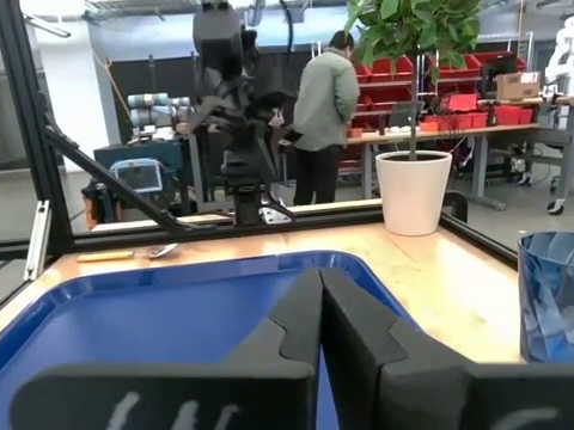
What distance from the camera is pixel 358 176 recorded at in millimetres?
4471

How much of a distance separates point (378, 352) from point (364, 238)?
0.665 metres

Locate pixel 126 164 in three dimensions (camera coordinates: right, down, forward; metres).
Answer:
(-1.265, -0.400, 3.008)

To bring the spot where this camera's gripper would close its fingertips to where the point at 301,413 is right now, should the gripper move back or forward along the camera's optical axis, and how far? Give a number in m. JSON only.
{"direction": "back", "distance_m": 0.074}

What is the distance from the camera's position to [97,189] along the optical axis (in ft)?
10.621

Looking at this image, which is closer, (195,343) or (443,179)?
(195,343)

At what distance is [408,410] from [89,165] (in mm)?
772

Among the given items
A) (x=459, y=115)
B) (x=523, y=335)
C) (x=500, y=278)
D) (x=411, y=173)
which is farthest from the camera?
(x=459, y=115)

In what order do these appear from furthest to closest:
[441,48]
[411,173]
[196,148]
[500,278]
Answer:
[196,148] > [411,173] > [441,48] > [500,278]

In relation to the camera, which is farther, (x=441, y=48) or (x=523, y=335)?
(x=441, y=48)

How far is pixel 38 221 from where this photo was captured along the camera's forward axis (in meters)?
0.691

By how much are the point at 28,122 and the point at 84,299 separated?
351 mm

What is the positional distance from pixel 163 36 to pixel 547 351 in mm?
5515

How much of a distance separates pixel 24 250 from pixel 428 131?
345.2 cm

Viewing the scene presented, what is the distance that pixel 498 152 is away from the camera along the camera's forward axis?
13.054ft

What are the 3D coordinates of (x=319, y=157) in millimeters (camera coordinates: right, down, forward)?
(212, -376, 2515)

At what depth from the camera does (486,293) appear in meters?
0.489

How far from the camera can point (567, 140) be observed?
3.314 m

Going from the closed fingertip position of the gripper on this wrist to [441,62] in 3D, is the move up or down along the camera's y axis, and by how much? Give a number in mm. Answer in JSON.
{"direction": "up", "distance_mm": 261}

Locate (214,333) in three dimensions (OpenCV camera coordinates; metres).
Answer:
(-0.084, 0.137, 0.443)

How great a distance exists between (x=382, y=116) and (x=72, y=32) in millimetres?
4040

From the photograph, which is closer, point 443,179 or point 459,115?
point 443,179

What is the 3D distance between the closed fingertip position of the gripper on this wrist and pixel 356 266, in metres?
0.469

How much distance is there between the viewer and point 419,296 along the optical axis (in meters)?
0.494

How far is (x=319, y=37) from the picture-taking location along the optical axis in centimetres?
473.7

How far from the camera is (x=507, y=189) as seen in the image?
4.184 meters

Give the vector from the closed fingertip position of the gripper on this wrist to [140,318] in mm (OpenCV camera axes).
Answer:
(-195, 113, 378)
